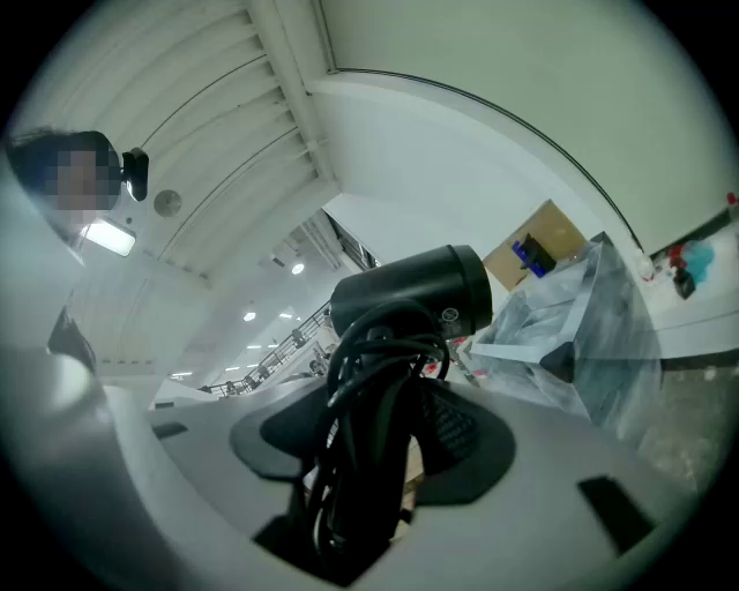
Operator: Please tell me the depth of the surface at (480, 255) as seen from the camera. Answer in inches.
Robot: 37.6 in.
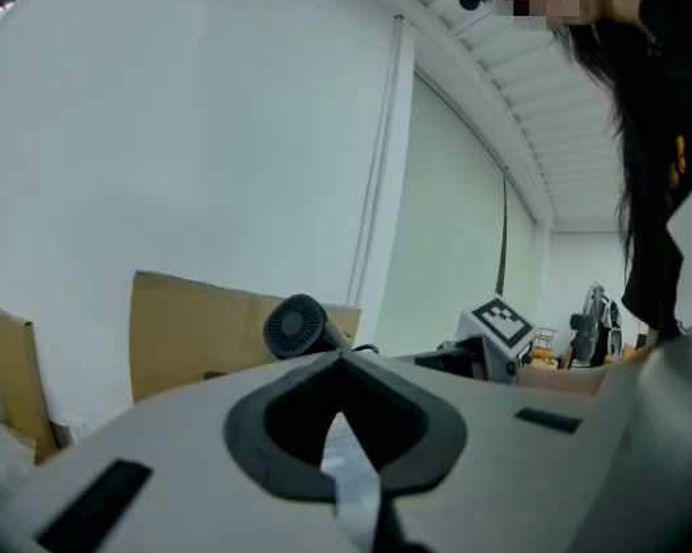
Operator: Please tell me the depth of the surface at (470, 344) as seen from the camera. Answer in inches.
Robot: 6.5 in.
